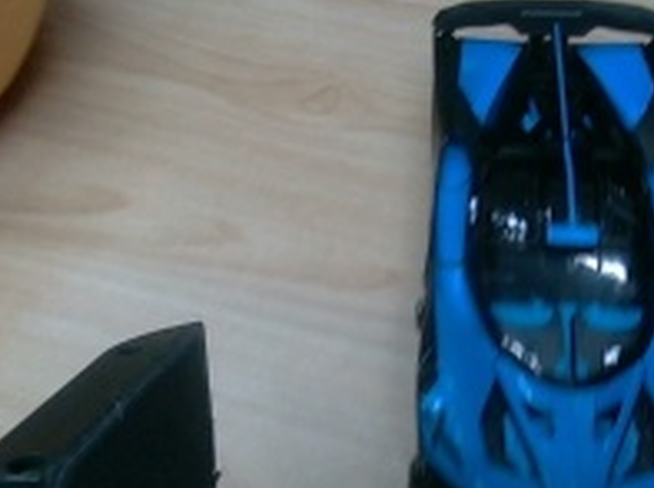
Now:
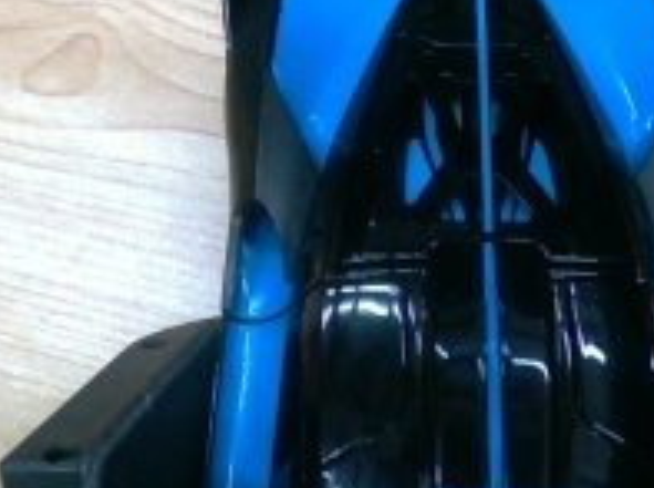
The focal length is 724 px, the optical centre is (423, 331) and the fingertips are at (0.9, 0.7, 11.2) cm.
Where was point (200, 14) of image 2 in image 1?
[394, 78]
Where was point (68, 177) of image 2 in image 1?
[327, 151]
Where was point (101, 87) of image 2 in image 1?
[342, 110]
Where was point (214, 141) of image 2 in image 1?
[406, 137]
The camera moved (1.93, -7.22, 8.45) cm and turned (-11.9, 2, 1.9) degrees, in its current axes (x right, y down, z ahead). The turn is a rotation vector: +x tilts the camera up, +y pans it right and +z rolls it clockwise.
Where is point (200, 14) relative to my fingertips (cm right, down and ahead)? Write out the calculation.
Match in image 1: (394, 78)
Lens distortion: small
Corrected for the turn = (394, 78) rotated by (11.9, -2, -1.9) degrees = (352, -106)
Shift in x = 352 - 200 = 152 px
Pixels from centre = 352 - 423 = -71 px
Depth = (focal length * move right - pixels from centre * move ahead) / shift = (724 * 1.93 - (-71) * 8.45) / 152 = (1397.32 - (-599.95)) / 152 = 1997.27 / 152 = 13.1 cm
Right of the camera = (x - centre x) * depth / focal length = (200 - 423) * 13.1 / 724 = -4.0 cm
Down from the camera = (y - centre y) * depth / focal length = (14 - 331) * 13.1 / 724 = -5.7 cm
From the fingertips = (right, down, depth) - fingertips = (-4.0, -5.7, 13.1) - (0.9, 0.7, 11.2) = (-4.9, -6.4, 1.9) cm
If I closed now, would that point be between the fingertips? no
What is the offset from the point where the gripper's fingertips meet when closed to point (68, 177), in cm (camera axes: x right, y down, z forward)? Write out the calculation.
Match in image 1: (327, 151)
Lens distortion: small
Corrected for the turn = (327, 151) rotated by (11.9, -2, -1.9) degrees = (283, -17)
Shift in x = 283 - 68 = 215 px
Pixels from centre = 283 - 423 = -140 px
Depth = (focal length * move right - pixels from centre * move ahead) / shift = (724 * 1.93 - (-140) * 8.45) / 215 = (1397.32 - (-1183)) / 215 = 2580.32 / 215 = 12.0 cm
Right of the camera = (x - centre x) * depth / focal length = (68 - 423) * 12.0 / 724 = -5.9 cm
Down from the camera = (y - centre y) * depth / focal length = (177 - 331) * 12.0 / 724 = -2.6 cm
From the fingertips = (right, down, depth) - fingertips = (-5.9, -2.6, 12.0) - (0.9, 0.7, 11.2) = (-6.8, -3.3, 0.8) cm
If I closed now, would that point be between the fingertips? no
